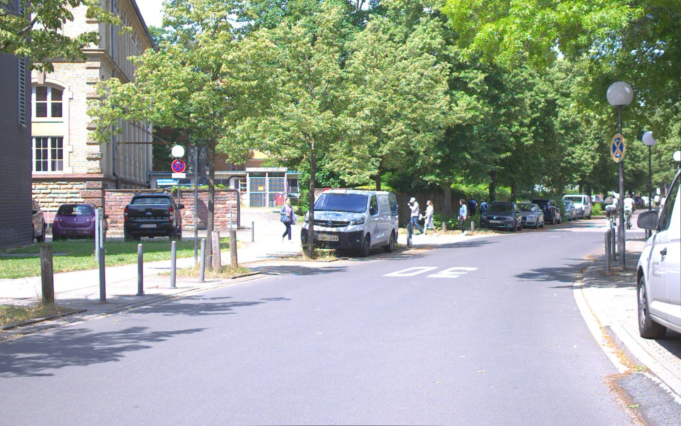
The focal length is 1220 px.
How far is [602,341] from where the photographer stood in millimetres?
12895

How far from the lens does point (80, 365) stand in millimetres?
10941

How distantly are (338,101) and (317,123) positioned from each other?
6.43 ft

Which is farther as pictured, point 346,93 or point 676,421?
point 346,93

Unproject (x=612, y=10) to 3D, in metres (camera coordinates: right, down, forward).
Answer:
(4.14, -2.98, 18.39)

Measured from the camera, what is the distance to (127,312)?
16716mm

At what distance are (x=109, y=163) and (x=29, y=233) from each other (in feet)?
56.0

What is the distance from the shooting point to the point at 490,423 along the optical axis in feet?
26.3

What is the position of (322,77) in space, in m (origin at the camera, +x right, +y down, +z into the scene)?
(-0.42, -3.48, 32.63)

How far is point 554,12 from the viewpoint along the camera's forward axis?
63.2 feet

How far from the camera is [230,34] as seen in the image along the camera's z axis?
943 inches

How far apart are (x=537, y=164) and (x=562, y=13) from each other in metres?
55.9

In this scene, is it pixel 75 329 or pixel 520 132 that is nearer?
pixel 75 329

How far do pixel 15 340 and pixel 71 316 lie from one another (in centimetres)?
249

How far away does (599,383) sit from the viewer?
32.3ft

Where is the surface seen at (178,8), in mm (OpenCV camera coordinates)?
(-3320, -4134, 25325)

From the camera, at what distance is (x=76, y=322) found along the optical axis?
1510 centimetres

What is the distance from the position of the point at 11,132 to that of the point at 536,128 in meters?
34.8

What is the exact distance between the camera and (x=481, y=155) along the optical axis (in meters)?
55.4

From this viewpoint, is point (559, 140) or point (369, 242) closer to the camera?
point (369, 242)

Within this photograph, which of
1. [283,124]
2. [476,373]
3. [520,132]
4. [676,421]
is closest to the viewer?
[676,421]

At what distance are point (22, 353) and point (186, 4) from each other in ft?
47.6

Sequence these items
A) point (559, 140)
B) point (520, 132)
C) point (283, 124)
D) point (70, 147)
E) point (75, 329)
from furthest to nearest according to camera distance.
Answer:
1. point (559, 140)
2. point (520, 132)
3. point (70, 147)
4. point (283, 124)
5. point (75, 329)
